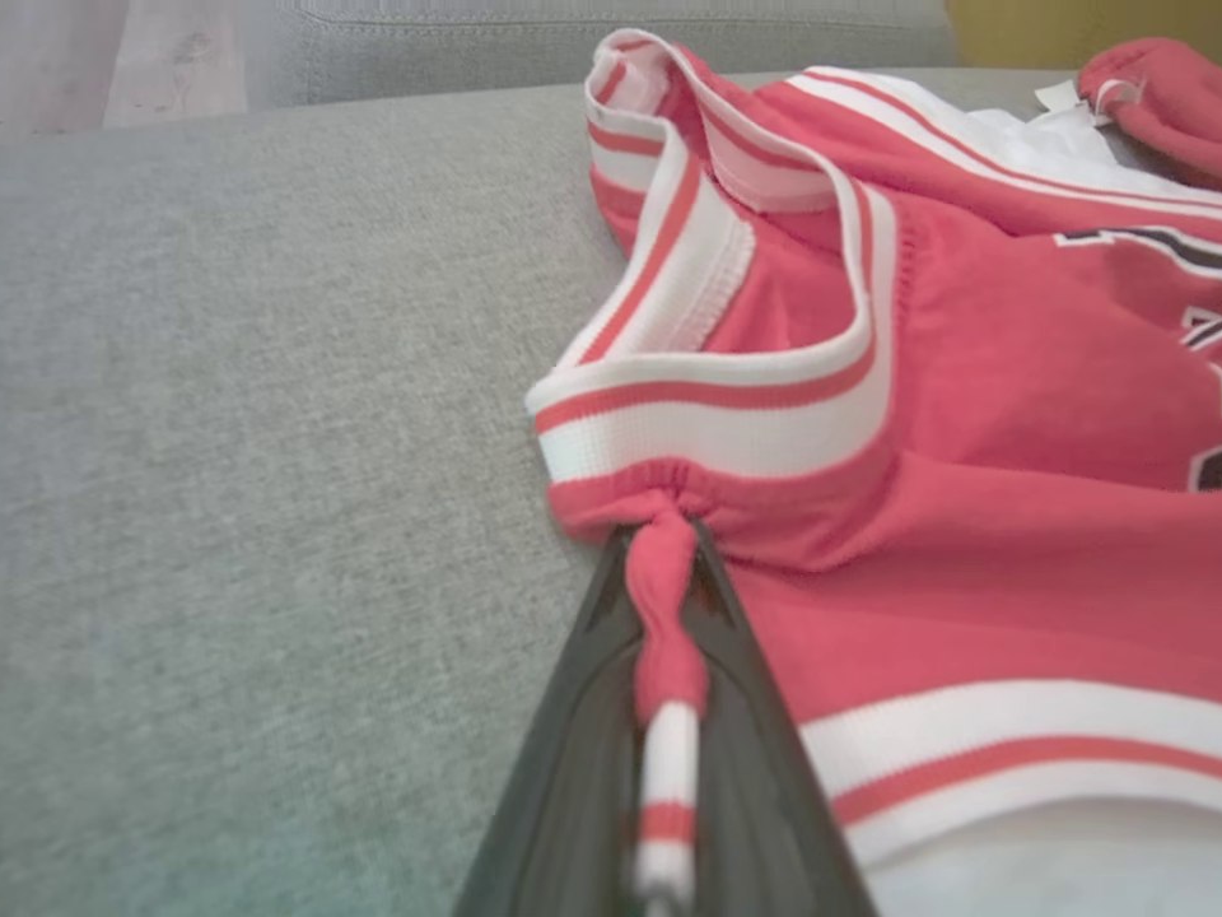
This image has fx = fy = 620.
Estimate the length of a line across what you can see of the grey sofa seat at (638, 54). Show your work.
Actual size ≈ 54.1 cm
Edges: (246, 54), (955, 54)
Apparent size = 955 - 246 = 709 px
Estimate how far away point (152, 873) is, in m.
0.07
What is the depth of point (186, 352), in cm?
11.5
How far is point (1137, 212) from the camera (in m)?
0.16
